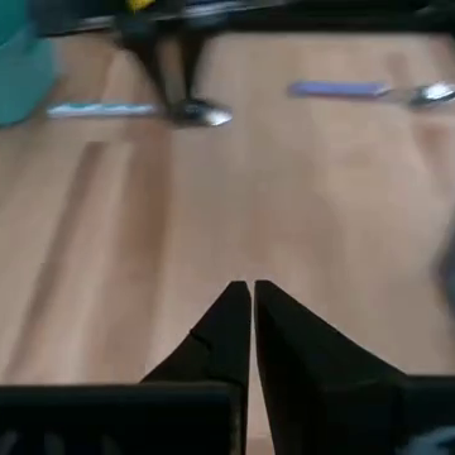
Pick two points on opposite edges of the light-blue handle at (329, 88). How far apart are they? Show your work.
True size ≈ 10.4 cm
Opposite edges: (290, 88), (388, 90)
Apparent size = √((388 − 290)² + (90 − 88)²) = 98 px
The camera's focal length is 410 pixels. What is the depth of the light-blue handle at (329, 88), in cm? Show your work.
Distance = focal length × true size / apparent size = 410 × 10.4 / 98 = 43.5 cm
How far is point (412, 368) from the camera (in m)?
0.248
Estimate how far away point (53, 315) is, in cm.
27.0
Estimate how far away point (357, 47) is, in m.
0.496
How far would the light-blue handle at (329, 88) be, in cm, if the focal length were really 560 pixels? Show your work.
Distance = focal length × true size / apparent size = 560 × 10.4 / 98 = 59.4 cm
